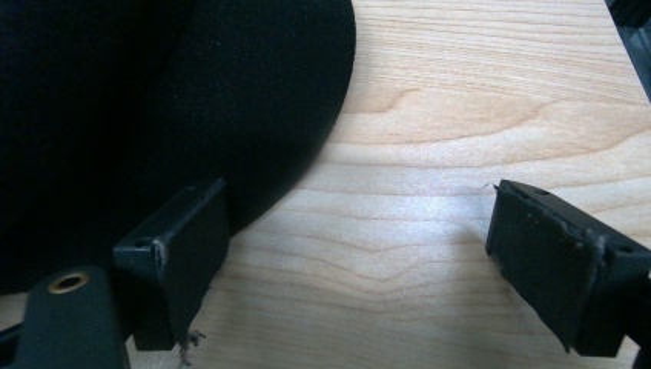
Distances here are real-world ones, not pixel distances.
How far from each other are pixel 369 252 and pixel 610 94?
12.1cm

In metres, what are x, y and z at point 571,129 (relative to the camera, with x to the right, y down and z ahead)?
(0.095, -0.021, 0.127)

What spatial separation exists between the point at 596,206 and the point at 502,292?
4.8 cm

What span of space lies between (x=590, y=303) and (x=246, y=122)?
0.326 ft

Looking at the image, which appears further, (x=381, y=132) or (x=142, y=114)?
(x=381, y=132)

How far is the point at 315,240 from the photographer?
0.107 meters

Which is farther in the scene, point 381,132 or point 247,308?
point 381,132

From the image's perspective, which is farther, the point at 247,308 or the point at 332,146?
the point at 332,146

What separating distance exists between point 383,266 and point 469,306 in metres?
0.027

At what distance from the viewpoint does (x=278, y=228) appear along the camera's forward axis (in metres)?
0.109

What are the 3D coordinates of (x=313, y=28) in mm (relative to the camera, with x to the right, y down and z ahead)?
(-4, -58, 125)

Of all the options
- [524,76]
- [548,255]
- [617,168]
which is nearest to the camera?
[548,255]

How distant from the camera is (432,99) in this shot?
5.28 inches

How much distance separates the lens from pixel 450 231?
109mm

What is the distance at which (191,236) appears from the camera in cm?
7.2

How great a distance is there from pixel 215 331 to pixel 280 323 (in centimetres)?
1.9

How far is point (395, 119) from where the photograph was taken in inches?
5.10

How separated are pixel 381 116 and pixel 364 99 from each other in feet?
0.034

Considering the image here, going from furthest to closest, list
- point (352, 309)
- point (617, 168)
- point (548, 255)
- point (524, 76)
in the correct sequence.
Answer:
point (524, 76) > point (617, 168) > point (352, 309) > point (548, 255)

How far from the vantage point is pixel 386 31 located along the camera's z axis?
0.152 m

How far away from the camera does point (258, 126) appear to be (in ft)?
0.367

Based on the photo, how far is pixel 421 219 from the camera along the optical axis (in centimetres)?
11.1

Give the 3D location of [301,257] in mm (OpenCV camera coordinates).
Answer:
(-7, 23, 105)
